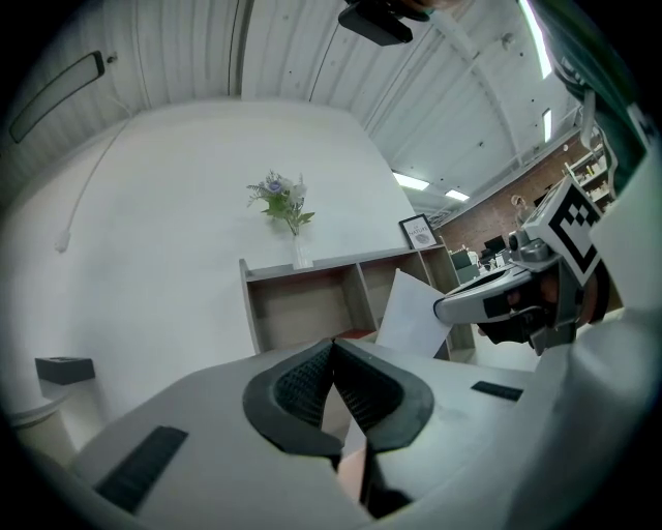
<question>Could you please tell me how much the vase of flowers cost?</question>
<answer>Sorry, the photo can't tell.</answer>
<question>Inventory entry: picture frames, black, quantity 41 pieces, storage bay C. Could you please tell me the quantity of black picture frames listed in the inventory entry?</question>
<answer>41 pieces</answer>
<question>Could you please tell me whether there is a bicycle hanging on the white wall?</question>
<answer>No, there is no bicycle hanging on the white wall.</answer>
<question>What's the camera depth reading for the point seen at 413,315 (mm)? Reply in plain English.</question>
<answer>Its depth is about 162 millimetres.</answer>
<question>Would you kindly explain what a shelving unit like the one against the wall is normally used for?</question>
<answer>It is normally used for storing or displaying items.</answer>
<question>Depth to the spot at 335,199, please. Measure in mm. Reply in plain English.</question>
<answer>Maybe 635 millimetres.</answer>
